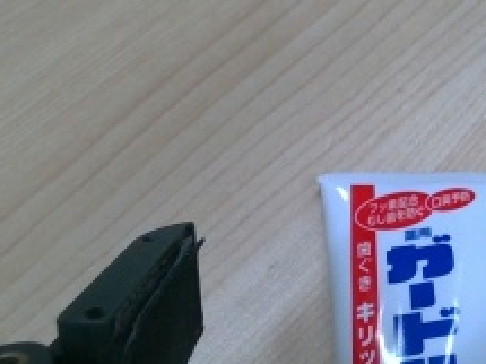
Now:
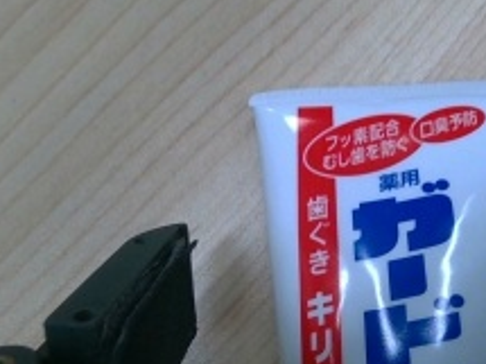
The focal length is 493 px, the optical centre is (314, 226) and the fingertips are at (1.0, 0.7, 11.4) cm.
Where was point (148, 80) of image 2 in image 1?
[245, 162]
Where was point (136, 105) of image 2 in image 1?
[237, 178]
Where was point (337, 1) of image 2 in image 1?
[377, 116]
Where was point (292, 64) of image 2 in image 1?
[345, 156]
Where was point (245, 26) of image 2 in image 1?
[313, 129]
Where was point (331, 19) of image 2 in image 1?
[372, 127]
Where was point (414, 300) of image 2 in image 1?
[427, 309]
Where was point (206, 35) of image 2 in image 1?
[287, 134]
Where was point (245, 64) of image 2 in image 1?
[312, 154]
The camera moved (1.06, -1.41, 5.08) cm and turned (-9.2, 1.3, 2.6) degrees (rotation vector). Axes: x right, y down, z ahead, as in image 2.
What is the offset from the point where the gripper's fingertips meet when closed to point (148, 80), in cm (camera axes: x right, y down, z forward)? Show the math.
In image 1: (245, 162)
Lens distortion: small
With the camera's turn undone = (245, 162) rotated by (9.2, -1.3, -2.6) degrees = (226, 82)
Disparity in x = 226 − 148 = 78 px
Pixels from centre = 226 − 314 = -88 px
Depth = (focal length × move right − pixels from centre × move ahead) / disparity = (493 × 1.06 − (-88) × 5.08) / 78 = (522.58 − (-447.04)) / 78 = 969.62 / 78 = 12.4 cm
Right of the camera = (x − centre x) × depth / focal length = (148 − 314) × 12.4 / 493 = -4.2 cm
Down from the camera = (y − centre y) × depth / focal length = (80 − 226) × 12.4 / 493 = -3.7 cm
Offset = (right, down, depth) − fingertips = (-4.2, -3.7, 12.4) − (1.0, 0.7, 11.4) = (-5.2, -4.4, 1.0) cm
Between the fingers? no
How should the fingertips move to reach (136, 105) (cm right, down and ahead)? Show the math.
In image 1: (237, 178)
Lens distortion: small
With the camera's turn undone = (237, 178) rotated by (9.2, -1.3, -2.6) degrees = (219, 100)
Disparity in x = 219 − 136 = 83 px
Pixels from centre = 219 − 314 = -95 px
Depth = (focal length × move right − pixels from centre × move ahead) / disparity = (493 × 1.06 − (-95) × 5.08) / 83 = (522.58 − (-482.6)) / 83 = 1005.18 / 83 = 12.1 cm
Right of the camera = (x − centre x) × depth / focal length = (136 − 314) × 12.1 / 493 = -4.4 cm
Down from the camera = (y − centre y) × depth / focal length = (105 − 226) × 12.1 / 493 = -3.0 cm
Offset = (right, down, depth) − fingertips = (-4.4, -3.0, 12.1) − (1.0, 0.7, 11.4) = (-5.4, -3.7, 0.7) cm
Between the fingers? no
